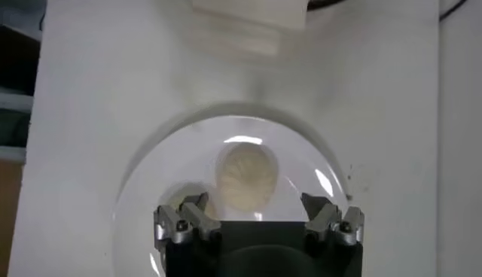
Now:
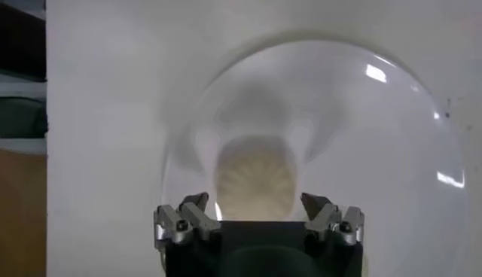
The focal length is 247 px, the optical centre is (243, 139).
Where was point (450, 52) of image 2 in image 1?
[355, 128]
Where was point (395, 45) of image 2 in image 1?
[313, 120]
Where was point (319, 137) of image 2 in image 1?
[247, 188]
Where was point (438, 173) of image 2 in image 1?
hidden
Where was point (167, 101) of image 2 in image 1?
[127, 151]
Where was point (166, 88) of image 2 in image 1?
[127, 140]
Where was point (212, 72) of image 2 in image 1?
[165, 130]
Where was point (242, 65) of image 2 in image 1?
[187, 130]
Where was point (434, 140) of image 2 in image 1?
[334, 198]
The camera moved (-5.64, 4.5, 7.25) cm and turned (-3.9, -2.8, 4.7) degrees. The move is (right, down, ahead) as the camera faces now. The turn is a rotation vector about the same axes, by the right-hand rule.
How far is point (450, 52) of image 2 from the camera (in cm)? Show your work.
Match in image 1: (355, 128)
Lens distortion: small
Corrected for the turn = (355, 128) rotated by (3.9, 2.8, -4.7) degrees = (369, 101)
Parallax in x = 369 - 450 = -81 px
Pixels from centre = 369 - 243 = 126 px
Depth = (focal length * move right - pixels from centre * move ahead) / parallax = (247 * (-5.64) - 126 * 7.25) / (-81) = (-1393.08 - 913.5) / (-81) = -2306.58 / (-81) = 28.5 cm
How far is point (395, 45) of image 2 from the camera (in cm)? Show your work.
Match in image 1: (313, 120)
Lens distortion: small
Corrected for the turn = (313, 120) rotated by (3.9, 2.8, -4.7) degrees = (324, 96)
Parallax in x = 324 - 395 = -71 px
Pixels from centre = 324 - 243 = 81 px
Depth = (focal length * move right - pixels from centre * move ahead) / parallax = (247 * (-5.64) - 81 * 7.25) / (-71) = (-1393.08 - 587.25) / (-71) = -1980.33 / (-71) = 27.9 cm
